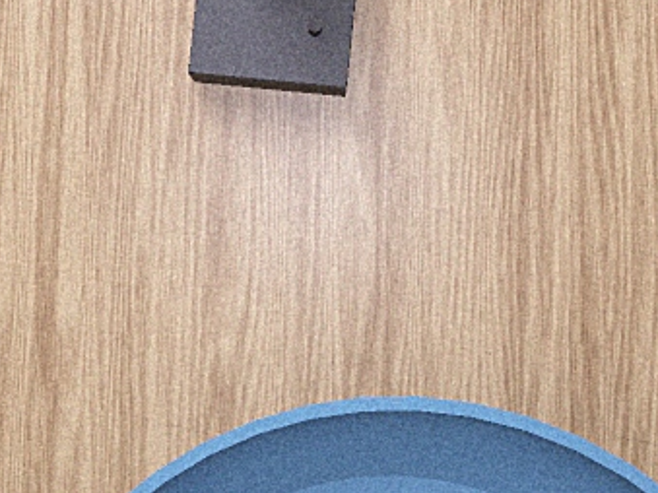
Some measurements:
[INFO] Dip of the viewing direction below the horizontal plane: 90°
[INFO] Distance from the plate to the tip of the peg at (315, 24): 0.7 cm
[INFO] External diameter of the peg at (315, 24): 0.5 cm
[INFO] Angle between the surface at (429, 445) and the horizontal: 34°
